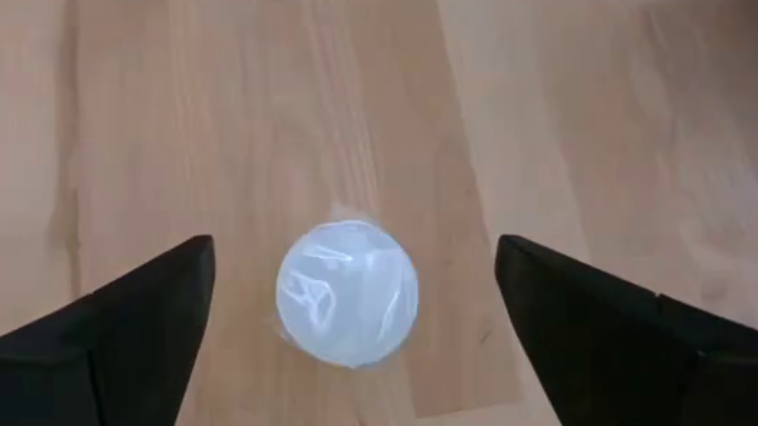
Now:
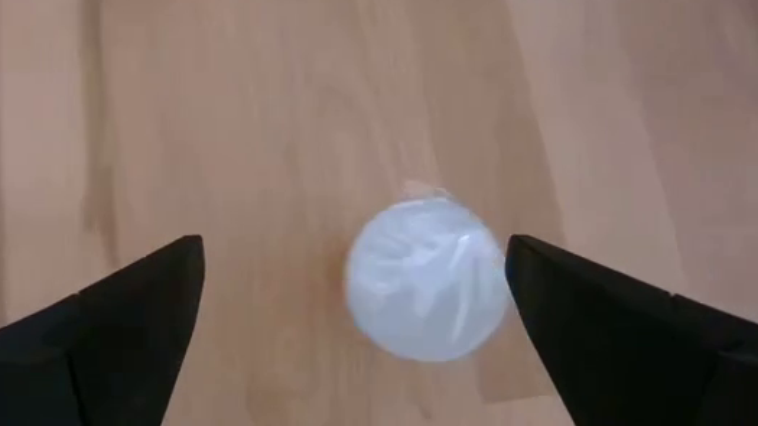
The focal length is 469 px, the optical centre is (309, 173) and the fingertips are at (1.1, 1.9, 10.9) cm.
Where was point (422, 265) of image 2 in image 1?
[346, 278]
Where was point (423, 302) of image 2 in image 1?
[348, 310]
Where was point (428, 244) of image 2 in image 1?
[349, 260]
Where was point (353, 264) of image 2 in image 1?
[282, 278]
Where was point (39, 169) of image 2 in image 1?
[11, 190]
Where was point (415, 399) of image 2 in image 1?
[353, 410]
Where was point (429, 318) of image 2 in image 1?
[354, 325]
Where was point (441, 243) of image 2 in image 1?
[360, 259]
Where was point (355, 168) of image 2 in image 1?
[302, 195]
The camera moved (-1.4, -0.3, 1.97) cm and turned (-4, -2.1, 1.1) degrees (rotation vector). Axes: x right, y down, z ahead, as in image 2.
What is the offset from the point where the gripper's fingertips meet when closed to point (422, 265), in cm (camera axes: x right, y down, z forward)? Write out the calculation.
Match in image 1: (346, 278)
Lens distortion: small
With the camera's turn undone = (346, 278) rotated by (4, 2.1, -1.1) degrees = (364, 244)
Disparity in x = 364 − 422 = -58 px
Pixels from centre = 364 − 309 = 55 px
Depth = (focal length × move right − pixels from centre × move ahead) / disparity = (469 × (-1.4) − 55 × 1.97) / (-58) = (-656.6 − 108.35) / (-58) = -764.95 / (-58) = 13.2 cm
Right of the camera = (x − centre x) × depth / focal length = (422 − 309) × 13.2 / 469 = 3.2 cm
Down from the camera = (y − centre y) × depth / focal length = (265 − 173) × 13.2 / 469 = 2.6 cm
From the fingertips = (right, down, depth) − fingertips = (3.2, 2.6, 13.2) − (1.1, 1.9, 10.9) = (2.1, 0.7, 2.3) cm
Would closing now pinch that exact spot? no
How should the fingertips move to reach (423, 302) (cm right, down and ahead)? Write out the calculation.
Match in image 1: (348, 310)
Lens distortion: small
With the camera's turn undone = (348, 310) rotated by (4, 2.1, -1.1) degrees = (367, 275)
Disparity in x = 367 − 423 = -56 px
Pixels from centre = 367 − 309 = 58 px
Depth = (focal length × move right − pixels from centre × move ahead) / disparity = (469 × (-1.4) − 58 × 1.97) / (-56) = (-656.6 − 114.26) / (-56) = -770.86 / (-56) = 13.8 cm
Right of the camera = (x − centre x) × depth / focal length = (423 − 309) × 13.8 / 469 = 3.4 cm
Down from the camera = (y − centre y) × depth / focal length = (302 − 173) × 13.8 / 469 = 3.8 cm
From the fingertips = (right, down, depth) − fingertips = (3.4, 3.8, 13.8) − (1.1, 1.9, 10.9) = (2.3, 1.9, 2.9) cm
Would closing now pinch that exact spot? no
